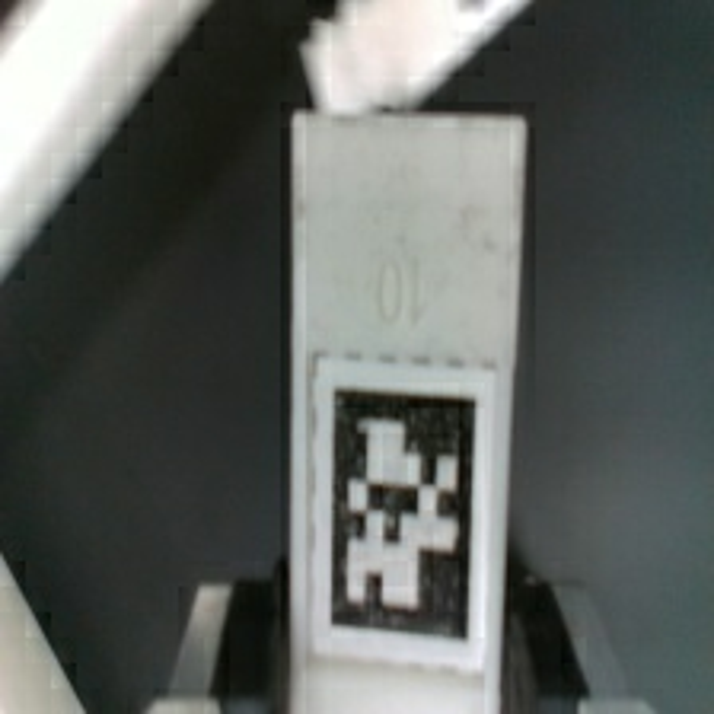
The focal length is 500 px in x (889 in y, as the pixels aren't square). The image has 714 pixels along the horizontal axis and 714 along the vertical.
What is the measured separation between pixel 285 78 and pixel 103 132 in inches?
2.52

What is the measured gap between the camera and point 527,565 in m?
0.20

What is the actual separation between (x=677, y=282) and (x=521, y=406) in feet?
0.21

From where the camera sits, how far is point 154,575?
192 mm

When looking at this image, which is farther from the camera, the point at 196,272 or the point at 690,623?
the point at 690,623

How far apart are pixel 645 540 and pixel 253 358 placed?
0.16m

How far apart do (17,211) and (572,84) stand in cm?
19.5

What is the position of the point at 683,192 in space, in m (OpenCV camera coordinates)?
(0.121, -0.034, 0.190)

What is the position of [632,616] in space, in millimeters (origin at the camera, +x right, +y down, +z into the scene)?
(109, 60, 204)

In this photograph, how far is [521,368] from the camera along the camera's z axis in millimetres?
193

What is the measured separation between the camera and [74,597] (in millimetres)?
190

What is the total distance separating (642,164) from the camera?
189 mm

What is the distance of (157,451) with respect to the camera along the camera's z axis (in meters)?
0.19

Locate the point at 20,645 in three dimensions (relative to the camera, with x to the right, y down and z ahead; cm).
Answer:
(-12.0, 5.8, 17.7)

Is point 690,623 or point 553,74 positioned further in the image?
point 690,623

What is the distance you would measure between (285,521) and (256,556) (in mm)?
14

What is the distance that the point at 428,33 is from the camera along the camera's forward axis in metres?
0.18

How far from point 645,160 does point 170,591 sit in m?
0.20

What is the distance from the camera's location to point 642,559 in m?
0.20

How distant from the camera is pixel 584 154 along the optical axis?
0.614ft
